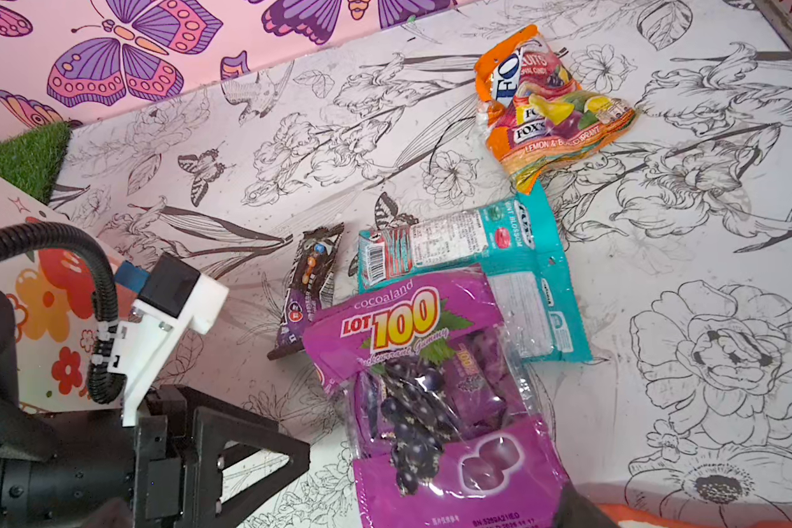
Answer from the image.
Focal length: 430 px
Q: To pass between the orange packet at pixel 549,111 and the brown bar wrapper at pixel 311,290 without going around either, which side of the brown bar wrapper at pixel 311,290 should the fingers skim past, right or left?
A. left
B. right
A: B
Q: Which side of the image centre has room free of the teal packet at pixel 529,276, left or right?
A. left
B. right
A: A
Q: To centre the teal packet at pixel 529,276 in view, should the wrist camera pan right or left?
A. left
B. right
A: B
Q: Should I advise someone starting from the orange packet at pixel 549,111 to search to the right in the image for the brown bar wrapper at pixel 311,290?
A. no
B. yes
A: A
